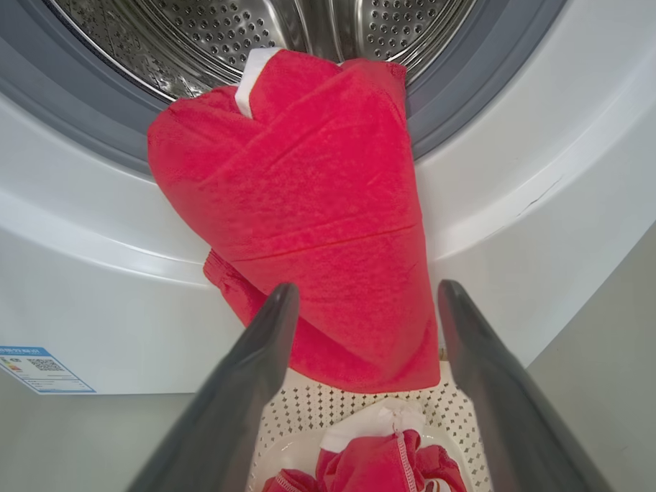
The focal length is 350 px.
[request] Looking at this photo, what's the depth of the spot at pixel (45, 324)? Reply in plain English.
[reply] 0.324 m from the camera.
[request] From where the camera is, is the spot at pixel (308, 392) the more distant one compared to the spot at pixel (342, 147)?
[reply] Yes
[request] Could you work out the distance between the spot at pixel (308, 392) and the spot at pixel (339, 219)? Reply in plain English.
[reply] roughly 0.232 m
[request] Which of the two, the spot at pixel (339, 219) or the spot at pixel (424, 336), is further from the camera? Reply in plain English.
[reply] The spot at pixel (424, 336) is more distant.
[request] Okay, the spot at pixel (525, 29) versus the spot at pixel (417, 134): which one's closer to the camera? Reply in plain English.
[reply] It looks like the spot at pixel (525, 29) is nearer.
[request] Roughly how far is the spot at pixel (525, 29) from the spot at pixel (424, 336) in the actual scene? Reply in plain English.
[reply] approx 0.191 m
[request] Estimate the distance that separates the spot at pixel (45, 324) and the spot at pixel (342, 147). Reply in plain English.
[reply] Straight line: 0.312 m.
